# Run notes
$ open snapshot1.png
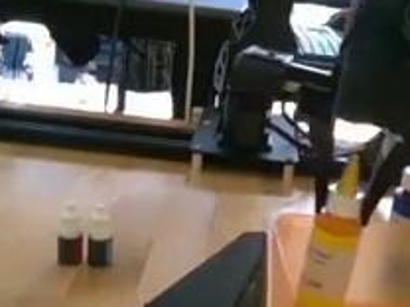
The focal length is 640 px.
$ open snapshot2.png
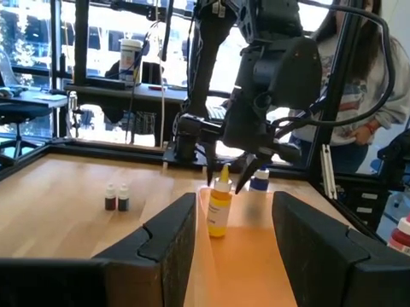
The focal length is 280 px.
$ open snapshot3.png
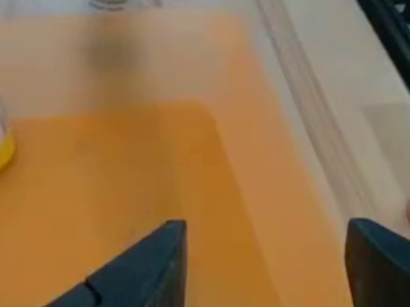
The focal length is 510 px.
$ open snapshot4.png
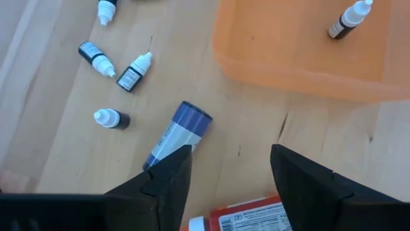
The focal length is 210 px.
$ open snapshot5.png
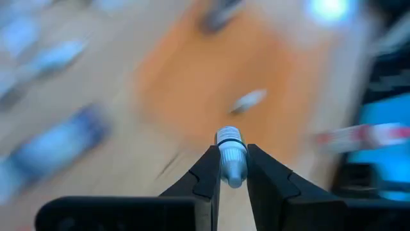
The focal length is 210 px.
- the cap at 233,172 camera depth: 8.9 cm
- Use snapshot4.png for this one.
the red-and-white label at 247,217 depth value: 17.5 cm
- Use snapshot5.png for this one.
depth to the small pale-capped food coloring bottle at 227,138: 10.6 cm
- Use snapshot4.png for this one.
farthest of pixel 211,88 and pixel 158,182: pixel 211,88
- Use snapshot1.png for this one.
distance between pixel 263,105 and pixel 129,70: 44.9 cm
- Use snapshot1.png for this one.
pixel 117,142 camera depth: 77.0 cm
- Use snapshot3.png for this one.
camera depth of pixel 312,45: 39.3 cm
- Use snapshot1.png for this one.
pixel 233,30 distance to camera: 73.1 cm
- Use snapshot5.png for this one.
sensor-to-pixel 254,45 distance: 35.3 cm
